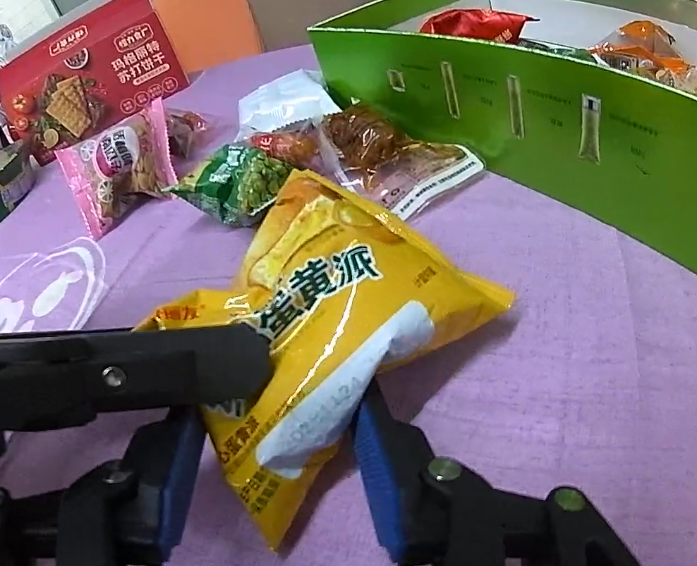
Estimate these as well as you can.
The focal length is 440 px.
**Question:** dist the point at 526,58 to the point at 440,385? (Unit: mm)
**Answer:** 124

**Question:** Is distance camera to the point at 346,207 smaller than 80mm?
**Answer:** Nope

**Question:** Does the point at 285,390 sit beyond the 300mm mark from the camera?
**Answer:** Nope

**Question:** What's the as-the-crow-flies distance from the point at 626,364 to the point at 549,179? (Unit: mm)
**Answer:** 89

